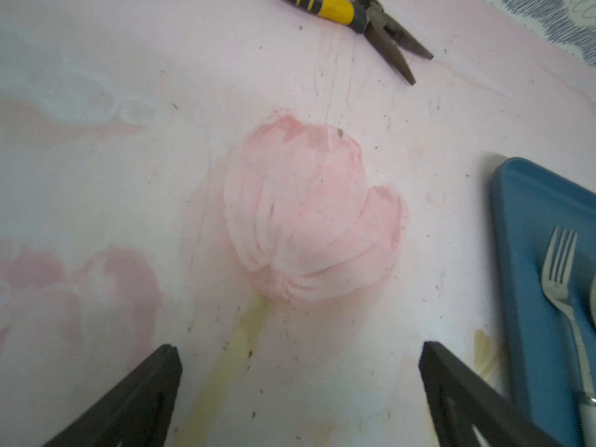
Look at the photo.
The remaining forward travel before the fingers are even with the blue tray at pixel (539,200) is 0.127m.
The up/down offset of the blue tray from the tool axis, in the end effector's frame, is 0.003m up.
Projected onto the approach axis, the distance from the fingertips to the fork at pixel (559,254) comes to 0.085m.
